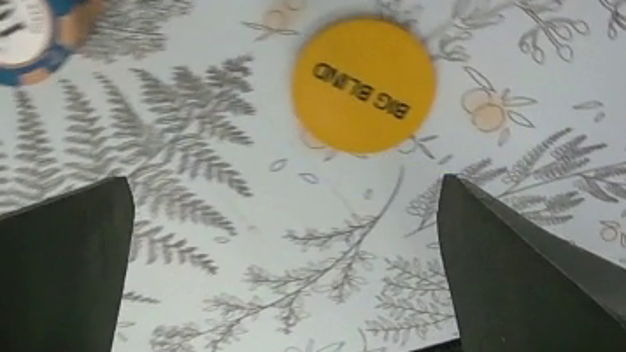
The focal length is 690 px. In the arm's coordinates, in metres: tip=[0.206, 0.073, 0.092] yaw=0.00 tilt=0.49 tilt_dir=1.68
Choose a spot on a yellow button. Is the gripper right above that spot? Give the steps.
Yellow button: pixel (363, 79)
Going straight down, the gripper lands at: (300, 68)
Error right in the picture ≈ 0.021 m
Error up in the picture ≈ -0.004 m
Picture right, in the arm's axes = (cos(yaw), sin(yaw)) = (cos(0.00), sin(0.00)) = (1.000, 0.000)
Picture up, in the arm's axes = (-sin(yaw), cos(yaw)) = (0.000, 1.000)
Move = error right · picture right + error up · picture up = 0.021 · (1.000, 0.000) + (-0.004) · (0.000, 1.000) = (0.021, -0.004) m
Target = tip + move = (0.206, 0.073) + (0.021, -0.004) = (0.227, 0.069) m
Distance to move = √(0.021² + (-0.004)²) = 0.021 m
Lined up (within 0.02 m)? 0.021 ≥ 0.02, so no
